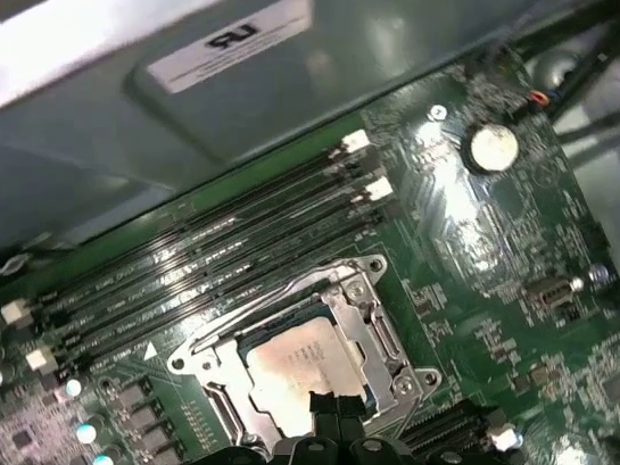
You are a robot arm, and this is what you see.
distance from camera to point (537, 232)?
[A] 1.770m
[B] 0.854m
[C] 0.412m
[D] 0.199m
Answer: D
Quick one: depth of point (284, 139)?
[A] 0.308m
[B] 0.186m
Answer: B
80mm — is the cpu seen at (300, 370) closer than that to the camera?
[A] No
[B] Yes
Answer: A
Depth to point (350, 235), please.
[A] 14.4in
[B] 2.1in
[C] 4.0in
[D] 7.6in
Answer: D
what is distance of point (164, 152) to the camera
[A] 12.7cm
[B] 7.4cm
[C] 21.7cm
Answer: A
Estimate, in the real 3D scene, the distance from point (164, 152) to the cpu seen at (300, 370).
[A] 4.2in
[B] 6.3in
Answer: A
